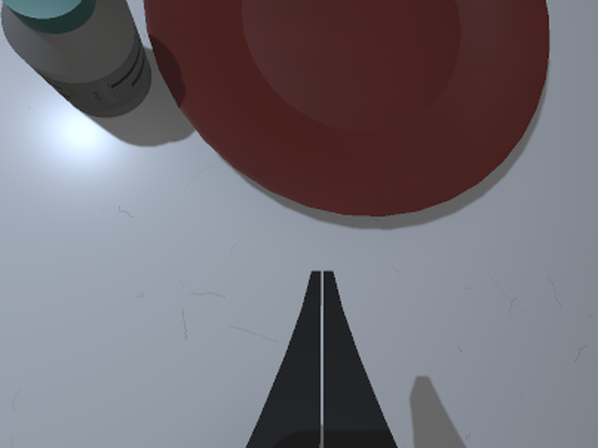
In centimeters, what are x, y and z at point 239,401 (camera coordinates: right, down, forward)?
(-3.2, 9.7, 27.6)

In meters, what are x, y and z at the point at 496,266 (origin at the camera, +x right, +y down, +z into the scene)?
(0.129, 0.027, 0.306)

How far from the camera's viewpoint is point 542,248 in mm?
312

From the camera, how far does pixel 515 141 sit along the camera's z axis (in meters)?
0.284

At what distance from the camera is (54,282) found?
10.24 inches

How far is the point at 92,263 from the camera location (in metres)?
0.264

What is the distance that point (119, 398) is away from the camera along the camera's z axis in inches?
10.43

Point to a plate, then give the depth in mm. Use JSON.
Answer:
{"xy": [346, 14], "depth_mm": 287}

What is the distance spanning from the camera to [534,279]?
311 mm

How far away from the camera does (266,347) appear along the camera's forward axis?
27.9 cm

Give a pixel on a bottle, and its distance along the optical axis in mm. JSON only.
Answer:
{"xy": [71, 27], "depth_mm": 174}

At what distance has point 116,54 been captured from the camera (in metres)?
0.197
